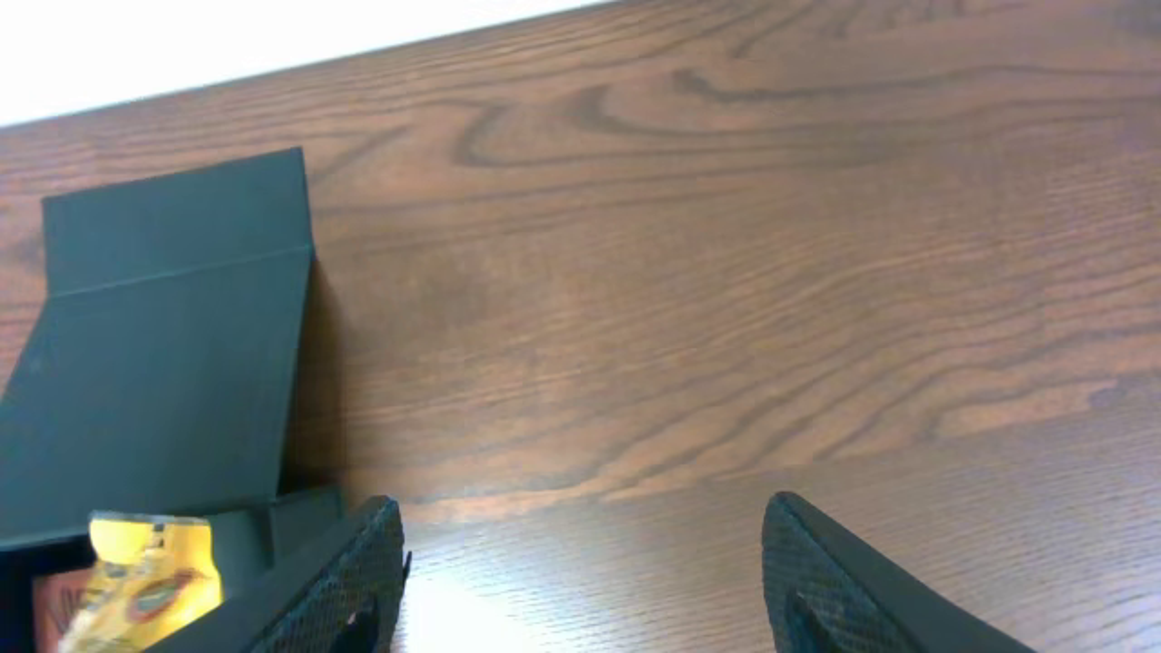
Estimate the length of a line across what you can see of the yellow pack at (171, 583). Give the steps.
Real size ≈ 7.0 cm
Endpoints: (89, 583), (220, 583)
Size in pixels = 220 - 89 = 131 px
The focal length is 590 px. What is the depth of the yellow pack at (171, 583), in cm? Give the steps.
Distance = focal length × real size / size in pixels = 590 × 7.0 / 131 = 31.5 cm
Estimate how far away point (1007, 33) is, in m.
0.416
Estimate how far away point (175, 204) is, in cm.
43.2
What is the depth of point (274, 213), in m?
0.427
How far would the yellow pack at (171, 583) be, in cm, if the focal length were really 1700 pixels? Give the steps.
Distance = focal length × real size / size in pixels = 1700 × 7.0 / 131 = 90.8 cm
